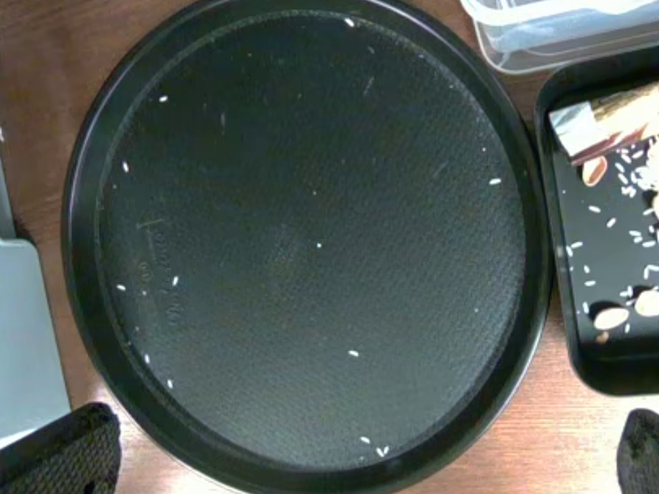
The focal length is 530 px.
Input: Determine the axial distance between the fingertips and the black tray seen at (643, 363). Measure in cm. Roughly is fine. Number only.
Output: 19
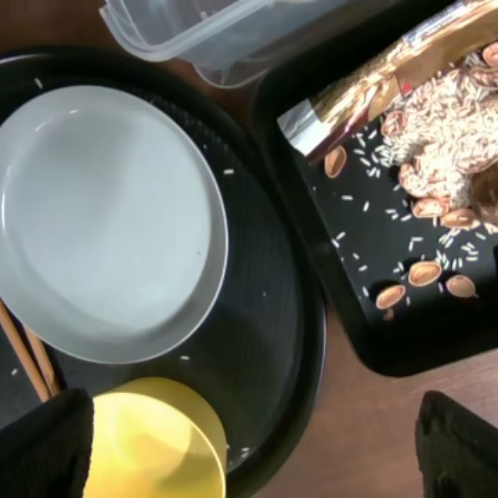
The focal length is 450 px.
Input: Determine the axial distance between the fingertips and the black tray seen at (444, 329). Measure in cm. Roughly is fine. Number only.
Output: 16
